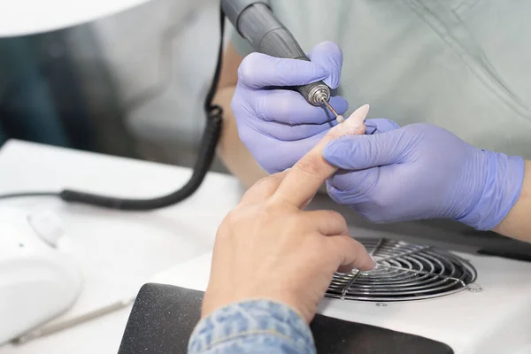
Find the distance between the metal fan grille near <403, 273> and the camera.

646 millimetres

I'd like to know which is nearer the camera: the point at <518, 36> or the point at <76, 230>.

The point at <518, 36>

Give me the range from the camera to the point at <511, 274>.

648 millimetres

